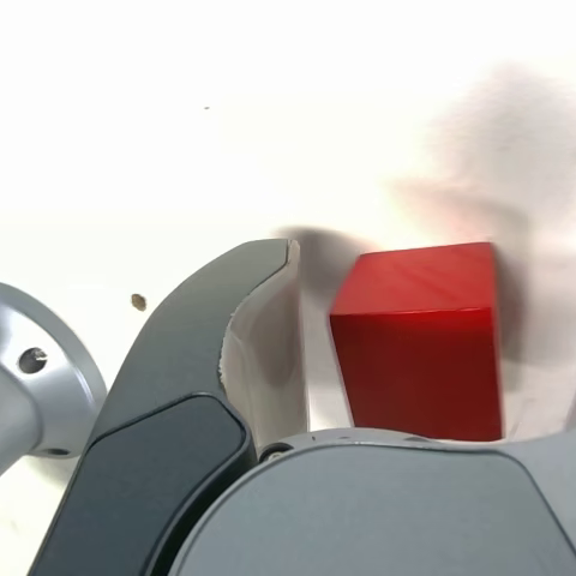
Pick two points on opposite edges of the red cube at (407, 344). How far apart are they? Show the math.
True size ≈ 3.9 cm
Edge pixels: (336, 347), (497, 341)
Size in pixels = √((497 - 336)² + (347 - 341)²) = 161 px
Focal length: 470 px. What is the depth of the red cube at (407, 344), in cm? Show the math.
Distance = focal length · true size / size in pixels = 470 · 3.9 / 161 = 11.4 cm
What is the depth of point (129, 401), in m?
0.07
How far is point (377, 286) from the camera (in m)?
0.13
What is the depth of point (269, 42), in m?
0.13
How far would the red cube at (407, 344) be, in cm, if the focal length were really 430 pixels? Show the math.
Distance = focal length · true size / size in pixels = 430 · 3.9 / 161 = 10.4 cm
